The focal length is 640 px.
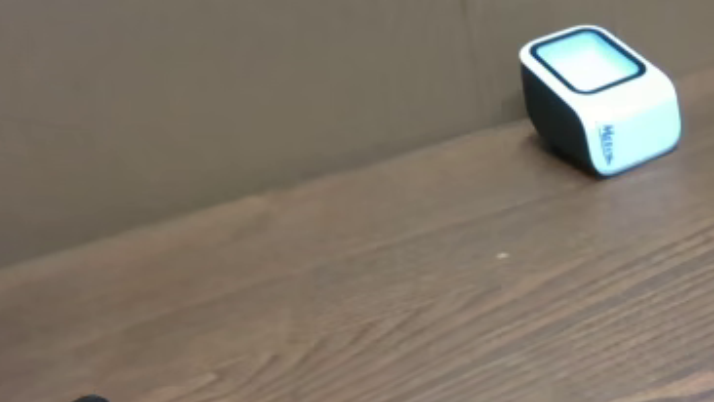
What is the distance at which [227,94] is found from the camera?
0.614 m

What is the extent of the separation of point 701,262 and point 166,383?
34.3cm

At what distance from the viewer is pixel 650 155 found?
48.9 centimetres

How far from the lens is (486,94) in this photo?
0.631m

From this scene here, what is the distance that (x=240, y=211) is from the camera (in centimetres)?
61.3

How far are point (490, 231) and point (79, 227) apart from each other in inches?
16.47

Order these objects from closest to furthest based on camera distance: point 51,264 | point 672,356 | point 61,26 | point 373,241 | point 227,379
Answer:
point 672,356 < point 227,379 < point 373,241 < point 61,26 < point 51,264

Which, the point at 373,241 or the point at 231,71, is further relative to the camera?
the point at 231,71

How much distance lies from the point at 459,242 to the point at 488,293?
7.0 cm

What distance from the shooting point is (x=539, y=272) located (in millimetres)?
407

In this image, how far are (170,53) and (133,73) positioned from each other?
3.8cm

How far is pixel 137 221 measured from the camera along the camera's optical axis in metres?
0.661

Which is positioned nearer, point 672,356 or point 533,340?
point 672,356

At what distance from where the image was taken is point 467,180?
547 millimetres

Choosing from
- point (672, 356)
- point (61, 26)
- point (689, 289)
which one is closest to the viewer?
point (672, 356)

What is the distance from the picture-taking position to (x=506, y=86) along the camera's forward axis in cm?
62.8

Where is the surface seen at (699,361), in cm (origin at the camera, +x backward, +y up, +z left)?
(-30.3, -8.3, -17.5)

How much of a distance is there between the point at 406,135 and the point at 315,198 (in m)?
0.118

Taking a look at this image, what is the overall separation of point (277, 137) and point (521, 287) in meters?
0.321

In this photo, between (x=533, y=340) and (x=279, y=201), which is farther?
(x=279, y=201)

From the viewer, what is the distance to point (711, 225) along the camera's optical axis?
0.396m

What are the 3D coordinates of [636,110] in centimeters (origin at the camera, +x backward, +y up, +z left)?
(-47.2, 7.1, -21.8)

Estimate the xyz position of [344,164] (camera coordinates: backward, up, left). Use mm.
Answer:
(-651, 36, 11)
